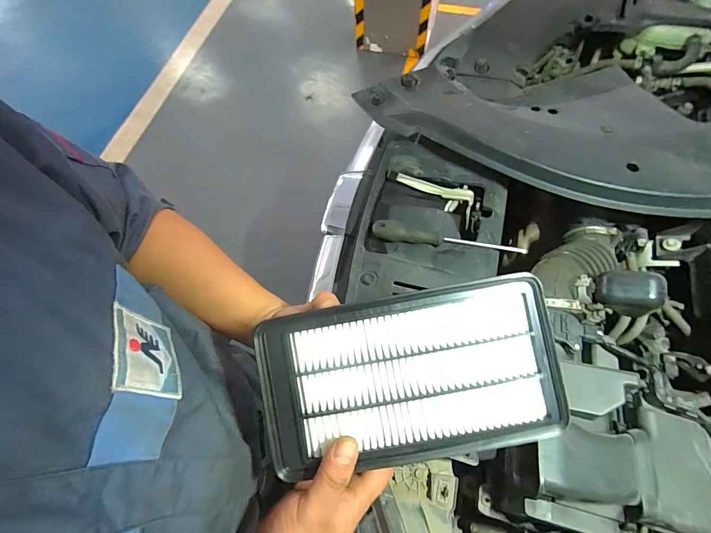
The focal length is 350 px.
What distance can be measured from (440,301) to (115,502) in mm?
261

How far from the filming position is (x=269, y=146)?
72.02 inches

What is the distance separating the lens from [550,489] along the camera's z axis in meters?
0.344

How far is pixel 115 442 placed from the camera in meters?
0.218

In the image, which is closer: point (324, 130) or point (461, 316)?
point (461, 316)

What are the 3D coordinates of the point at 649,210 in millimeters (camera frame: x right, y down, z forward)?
(415, -80, 493)

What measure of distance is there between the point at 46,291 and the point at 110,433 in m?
0.094

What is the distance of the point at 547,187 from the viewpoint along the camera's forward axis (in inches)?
20.87

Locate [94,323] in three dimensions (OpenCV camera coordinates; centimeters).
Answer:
(-16.2, 3.6, 21.6)

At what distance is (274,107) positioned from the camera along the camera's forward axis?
195.1 centimetres

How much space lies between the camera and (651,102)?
56.5 cm

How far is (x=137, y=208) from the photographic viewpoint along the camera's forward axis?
35.5 centimetres

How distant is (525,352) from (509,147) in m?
0.358

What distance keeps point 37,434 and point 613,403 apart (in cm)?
50.2

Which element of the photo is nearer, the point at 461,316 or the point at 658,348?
the point at 461,316

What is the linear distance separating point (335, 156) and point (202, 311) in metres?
1.610

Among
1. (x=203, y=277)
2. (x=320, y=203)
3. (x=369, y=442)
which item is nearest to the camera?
(x=369, y=442)

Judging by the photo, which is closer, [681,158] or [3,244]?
[3,244]

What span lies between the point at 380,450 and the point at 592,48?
1113 mm

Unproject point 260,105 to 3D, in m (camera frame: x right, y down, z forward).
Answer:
(-0.533, -0.905, 1.956)

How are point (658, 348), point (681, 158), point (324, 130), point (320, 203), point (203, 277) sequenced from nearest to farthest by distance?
point (203, 277) → point (681, 158) → point (658, 348) → point (320, 203) → point (324, 130)

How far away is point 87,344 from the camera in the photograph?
206 mm

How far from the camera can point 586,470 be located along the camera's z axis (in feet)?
1.155
